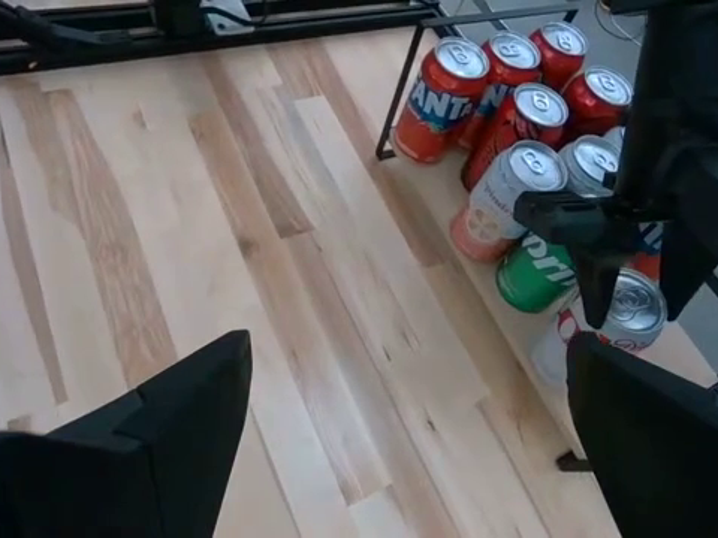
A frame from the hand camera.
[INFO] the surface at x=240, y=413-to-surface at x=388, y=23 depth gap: 611 mm
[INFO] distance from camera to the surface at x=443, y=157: 543 mm
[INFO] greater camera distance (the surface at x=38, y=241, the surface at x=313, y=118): the surface at x=313, y=118
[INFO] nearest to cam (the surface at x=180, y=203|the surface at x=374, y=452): the surface at x=374, y=452
